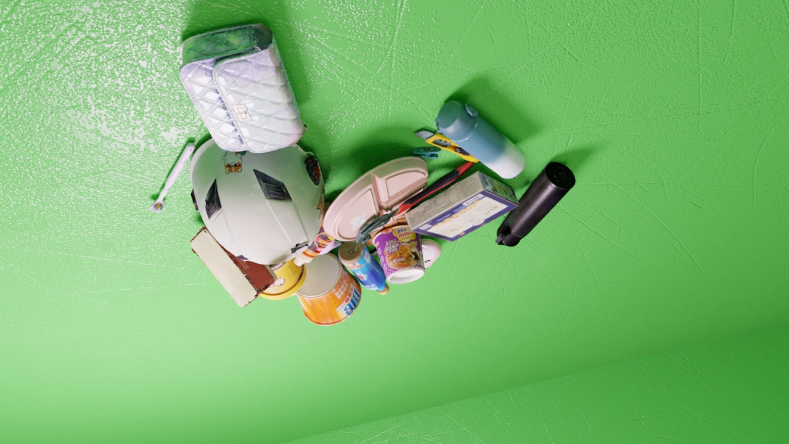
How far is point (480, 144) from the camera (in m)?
0.961
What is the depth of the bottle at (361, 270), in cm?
132.8
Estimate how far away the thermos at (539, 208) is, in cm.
122.8
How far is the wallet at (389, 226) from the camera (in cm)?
122.6
